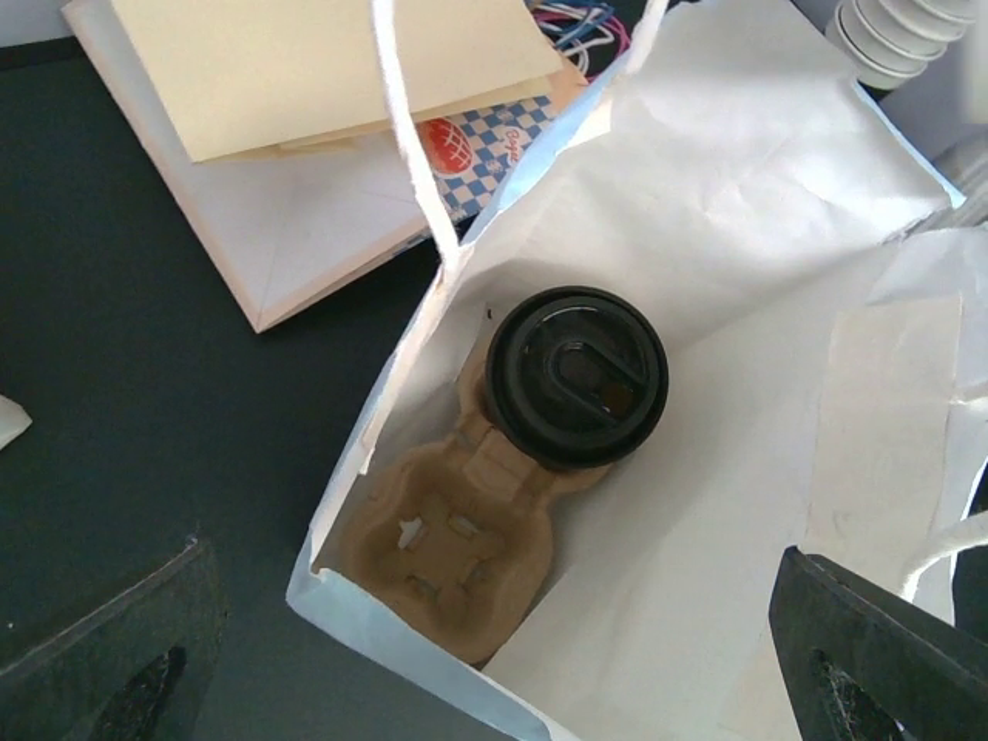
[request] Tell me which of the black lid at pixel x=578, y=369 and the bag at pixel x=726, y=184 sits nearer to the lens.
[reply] bag
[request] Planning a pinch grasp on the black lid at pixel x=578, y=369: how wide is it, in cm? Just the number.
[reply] 8.6
